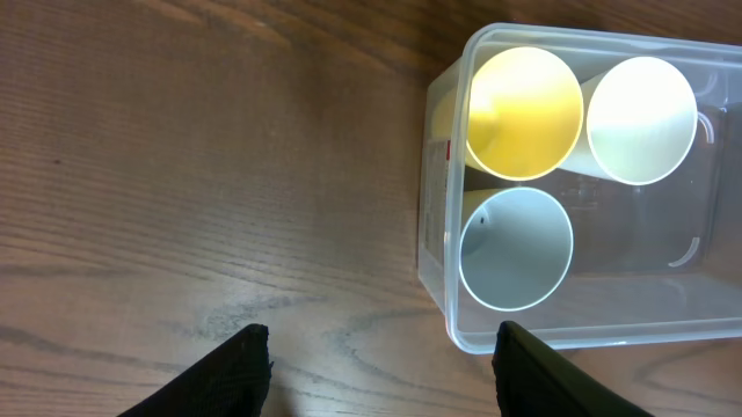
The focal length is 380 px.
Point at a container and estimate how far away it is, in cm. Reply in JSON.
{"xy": [650, 289], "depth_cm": 35.8}
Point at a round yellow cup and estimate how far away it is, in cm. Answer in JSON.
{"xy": [526, 94], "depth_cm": 26.5}
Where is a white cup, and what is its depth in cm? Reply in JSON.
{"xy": [638, 134], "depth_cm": 24.5}
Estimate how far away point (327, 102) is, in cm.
28.1
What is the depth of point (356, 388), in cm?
31.6
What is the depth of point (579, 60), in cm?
23.5
